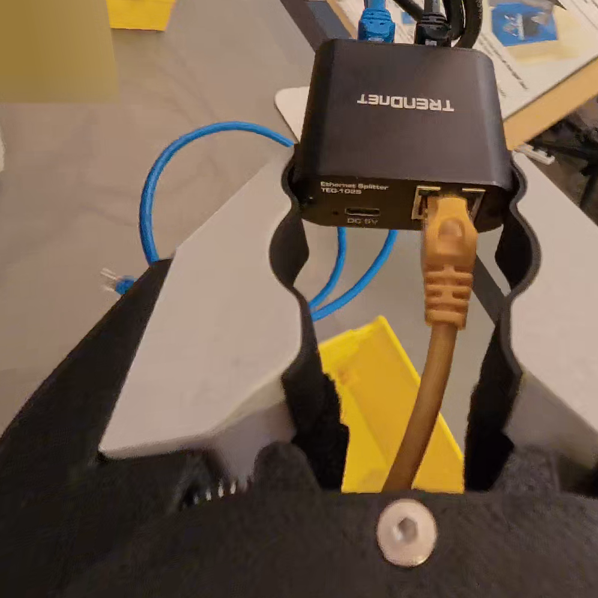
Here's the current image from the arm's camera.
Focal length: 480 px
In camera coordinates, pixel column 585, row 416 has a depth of 6 cm.
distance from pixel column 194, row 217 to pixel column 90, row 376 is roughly 49 cm
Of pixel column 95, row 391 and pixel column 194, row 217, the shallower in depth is pixel column 95, row 391.
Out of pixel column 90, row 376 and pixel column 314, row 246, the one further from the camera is pixel column 314, row 246.
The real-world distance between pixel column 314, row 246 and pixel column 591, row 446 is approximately 53 cm.
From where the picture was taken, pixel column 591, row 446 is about 6 cm away.
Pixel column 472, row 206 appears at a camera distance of 11 cm.
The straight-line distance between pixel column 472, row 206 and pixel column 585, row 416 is 6 cm.
